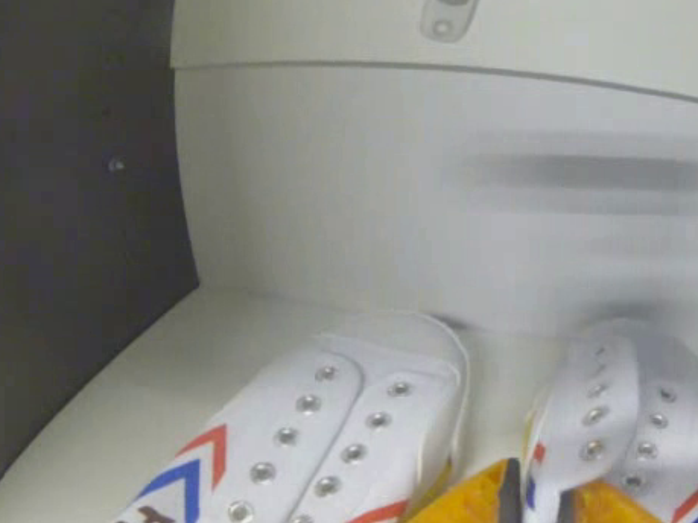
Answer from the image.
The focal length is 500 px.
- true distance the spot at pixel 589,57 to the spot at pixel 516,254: 4.5 inches.
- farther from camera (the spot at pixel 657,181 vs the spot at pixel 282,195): The spot at pixel 282,195.
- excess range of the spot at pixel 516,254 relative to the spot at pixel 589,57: 2.2 inches.
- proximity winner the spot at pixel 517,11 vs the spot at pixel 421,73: The spot at pixel 517,11.
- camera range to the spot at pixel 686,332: 8.5 inches.
